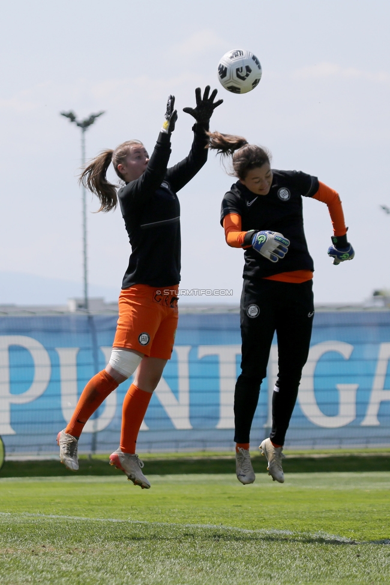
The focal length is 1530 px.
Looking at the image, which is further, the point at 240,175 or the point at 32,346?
the point at 32,346

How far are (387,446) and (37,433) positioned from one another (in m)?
5.22

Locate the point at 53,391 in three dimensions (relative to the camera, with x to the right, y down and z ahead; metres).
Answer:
(-2.10, 1.47, 22.67)

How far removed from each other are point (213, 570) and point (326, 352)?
1549 cm

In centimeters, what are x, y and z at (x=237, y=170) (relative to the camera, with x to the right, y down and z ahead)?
(30, -85, 1070)

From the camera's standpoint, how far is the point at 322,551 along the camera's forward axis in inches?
364

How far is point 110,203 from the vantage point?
465 inches

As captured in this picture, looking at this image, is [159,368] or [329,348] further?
[329,348]

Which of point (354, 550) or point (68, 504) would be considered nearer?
point (354, 550)

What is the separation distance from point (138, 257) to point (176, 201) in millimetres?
611

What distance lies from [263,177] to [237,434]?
1.92m

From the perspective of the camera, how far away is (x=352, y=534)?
1085 cm

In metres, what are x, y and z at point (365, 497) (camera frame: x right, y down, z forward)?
(1.92, 2.31, 17.20)

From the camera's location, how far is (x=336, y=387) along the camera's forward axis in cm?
2320

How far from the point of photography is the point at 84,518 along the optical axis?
12477 mm

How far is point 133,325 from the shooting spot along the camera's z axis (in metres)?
10.5

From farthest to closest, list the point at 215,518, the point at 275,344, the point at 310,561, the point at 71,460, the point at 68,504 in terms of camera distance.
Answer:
the point at 275,344 → the point at 68,504 → the point at 215,518 → the point at 71,460 → the point at 310,561

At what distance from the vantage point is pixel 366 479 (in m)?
21.4

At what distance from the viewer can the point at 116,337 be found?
420 inches

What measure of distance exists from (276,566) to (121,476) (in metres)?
14.4

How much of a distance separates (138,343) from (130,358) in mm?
125

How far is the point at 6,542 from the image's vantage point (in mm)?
9336

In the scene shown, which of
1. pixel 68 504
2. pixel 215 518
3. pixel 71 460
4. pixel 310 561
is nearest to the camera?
pixel 310 561
